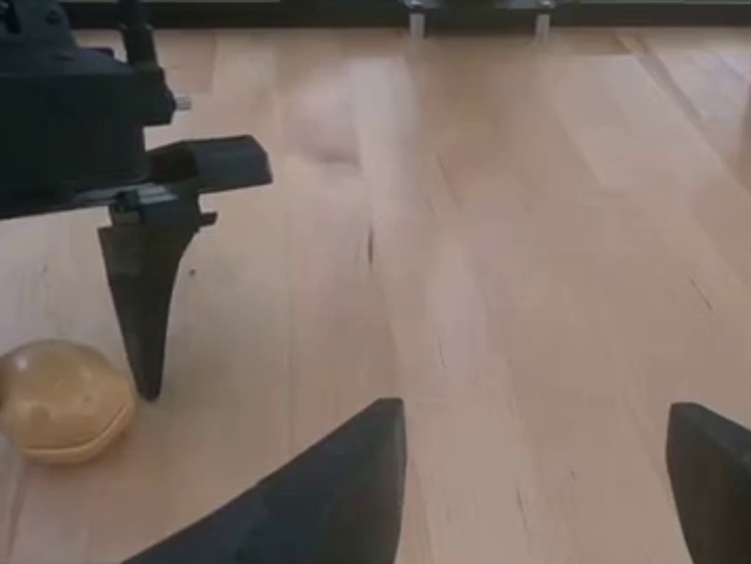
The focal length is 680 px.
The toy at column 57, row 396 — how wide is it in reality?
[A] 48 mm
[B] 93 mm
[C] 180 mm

A

